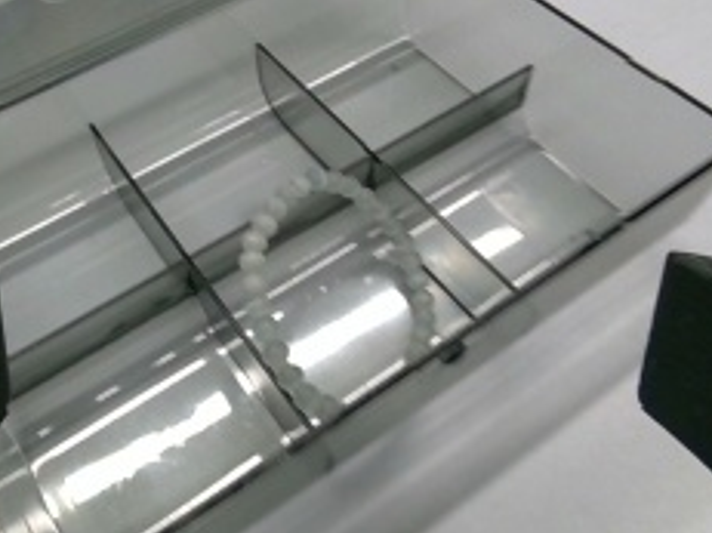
Judging from the image, how far is the box at 574,84 from the spot at 309,318? Answer: It comes to 10.0cm.
Along the viewing direction, how far away is the box at 574,84? Answer: The box at 574,84 sits about 19.7cm away.
Depth reading at the spot at 584,155? Answer: 20.8cm or so.
Give me the depth of the spot at 309,318. Answer: 18.2cm or so.
